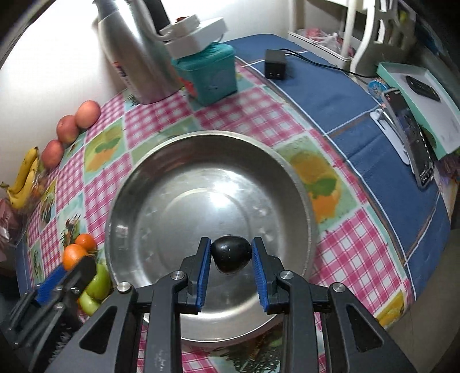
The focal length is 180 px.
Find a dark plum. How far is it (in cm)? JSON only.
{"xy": [231, 254], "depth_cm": 11.2}
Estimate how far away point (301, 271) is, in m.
0.138
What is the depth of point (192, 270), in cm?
8.0
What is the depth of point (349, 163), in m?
0.193
